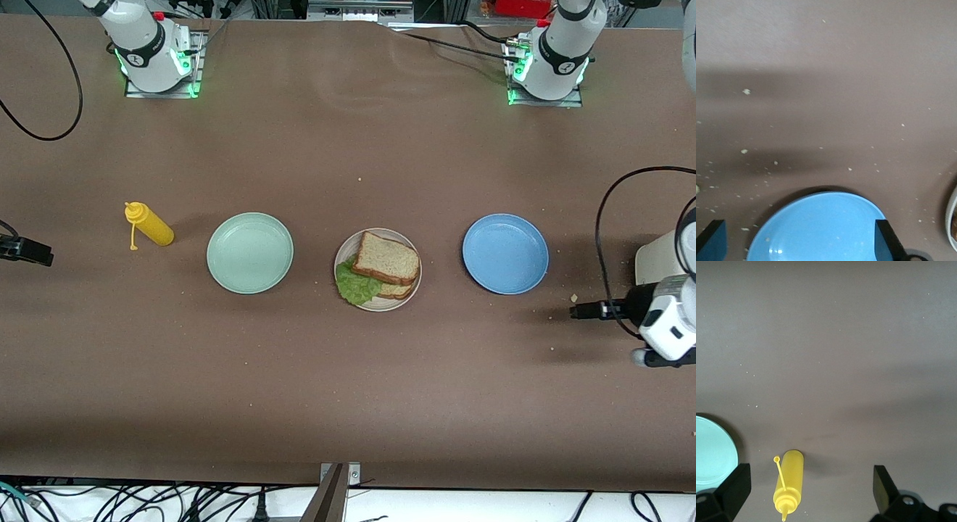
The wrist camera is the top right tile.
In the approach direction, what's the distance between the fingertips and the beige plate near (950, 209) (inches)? 8.2 inches.
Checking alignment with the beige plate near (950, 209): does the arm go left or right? Right.
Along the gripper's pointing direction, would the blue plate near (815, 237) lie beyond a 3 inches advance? Yes.
